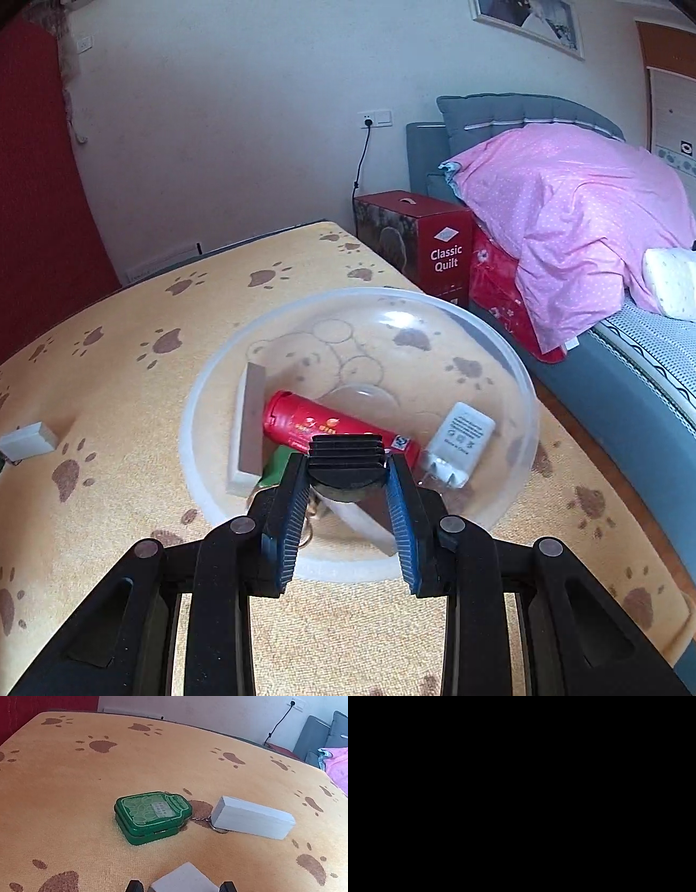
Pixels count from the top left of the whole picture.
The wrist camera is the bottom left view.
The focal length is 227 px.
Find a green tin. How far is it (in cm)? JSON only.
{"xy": [152, 815], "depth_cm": 18.1}
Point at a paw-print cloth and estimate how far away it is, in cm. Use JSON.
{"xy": [33, 806], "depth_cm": 17.4}
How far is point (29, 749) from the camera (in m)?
0.243
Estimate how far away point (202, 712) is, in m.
1.406
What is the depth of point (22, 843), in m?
0.144
